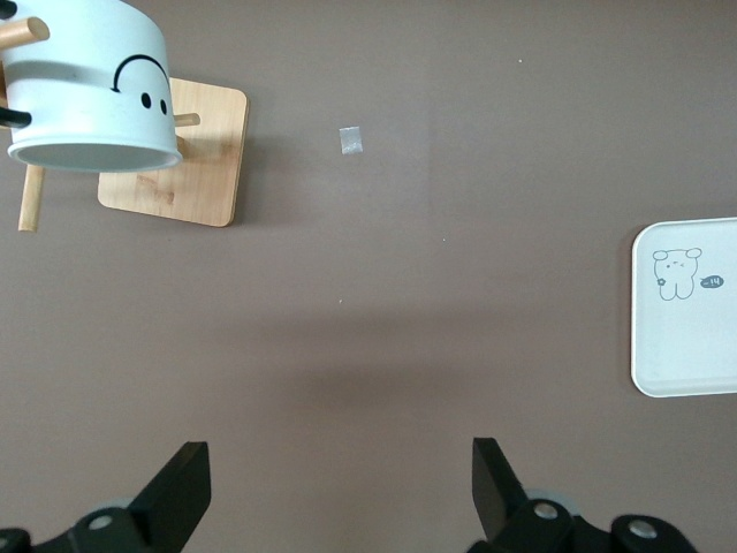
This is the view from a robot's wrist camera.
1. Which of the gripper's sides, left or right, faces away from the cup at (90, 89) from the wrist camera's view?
right
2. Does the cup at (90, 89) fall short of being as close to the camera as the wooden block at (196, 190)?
no
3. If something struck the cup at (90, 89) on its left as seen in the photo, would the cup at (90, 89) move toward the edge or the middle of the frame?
the middle
